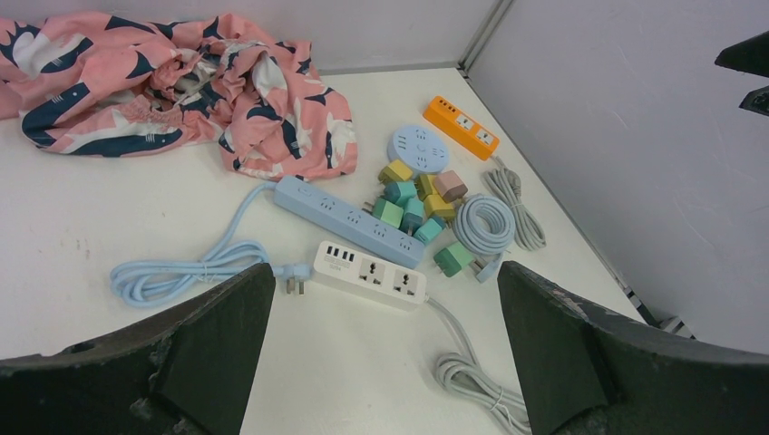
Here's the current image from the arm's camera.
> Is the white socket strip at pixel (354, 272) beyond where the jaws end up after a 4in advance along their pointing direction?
yes
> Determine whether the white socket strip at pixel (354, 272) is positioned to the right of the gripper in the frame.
no
